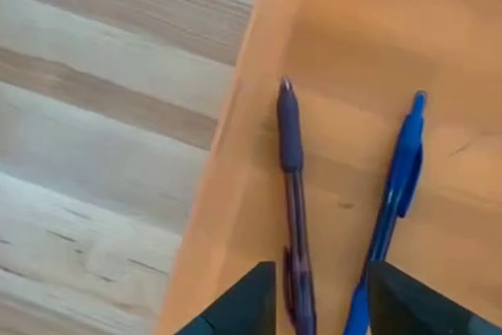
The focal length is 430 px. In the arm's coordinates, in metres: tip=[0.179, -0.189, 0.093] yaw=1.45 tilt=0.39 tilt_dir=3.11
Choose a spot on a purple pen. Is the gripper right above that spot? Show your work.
Purple pen: at (299, 301)
Spot straight below the gripper: (315, 248)
Error right in the picture ≈ -0.008 m
Error up in the picture ≈ -0.025 m
Picture right, in the arm's axes = (cos(yaw), sin(yaw)) = (cos(1.45), sin(1.45)) = (0.121, 0.993)
Picture up, in the arm's axes = (-sin(yaw), cos(yaw)) = (-0.993, 0.121)
Move = error right * picture right + error up * picture up = -0.008 * (0.121, 0.993) + (-0.025) * (-0.993, 0.121) = (0.024, -0.011) m
Goal = tip + move = (0.179, -0.189) + (0.024, -0.011) = (0.203, -0.200) m
Distance to move = sqrt(0.024^2 + (-0.011)^2) = 0.026 m
Lined up (within 0.02 m)? 0.026 >= 0.02, so no
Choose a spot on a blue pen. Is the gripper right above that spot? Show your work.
Blue pen: at (405, 166)
Spot straight below the gripper: (315, 248)
Error right in the picture ≈ 0.043 m
Error up in the picture ≈ 0.041 m
Picture right, in the arm's axes = (cos(yaw), sin(yaw)) = (cos(1.45), sin(1.45)) = (0.121, 0.993)
Picture up, in the arm's axes = (-sin(yaw), cos(yaw)) = (-0.993, 0.121)
Move = error right * picture right + error up * picture up = 0.043 * (0.121, 0.993) + 0.041 * (-0.993, 0.121) = (-0.036, 0.048) m
Goal = tip + move = (0.179, -0.189) + (-0.036, 0.048) = (0.143, -0.141) m
Distance to move = sqrt((-0.036)^2 + 0.048^2) = 0.060 m
Lined up (within 0.02 m)? 0.060 >= 0.02, so no
